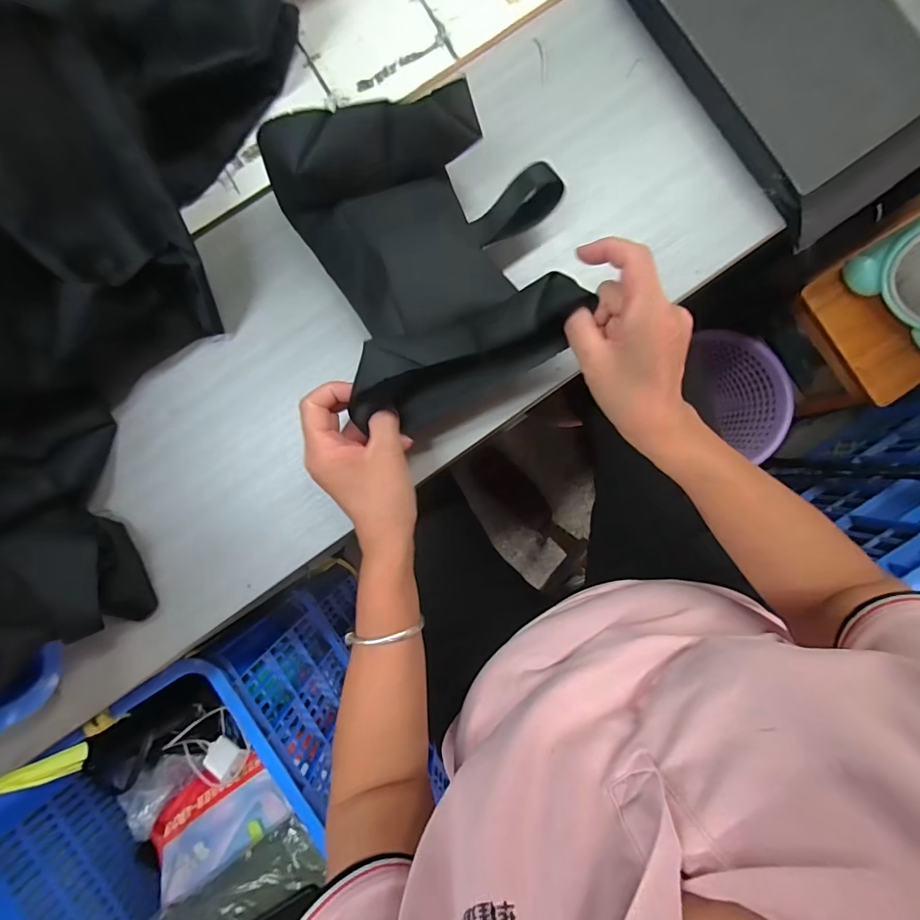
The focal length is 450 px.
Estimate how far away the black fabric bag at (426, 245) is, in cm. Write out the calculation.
Edge pixels: (305, 109), (416, 435)
Real size ≈ 26.2 cm
Size in pixels = √((416 - 305)² + (435 - 109)²) = 344 px
Depth = focal length × real size / size in pixels = 450 × 26.2 / 344 = 34.3 cm
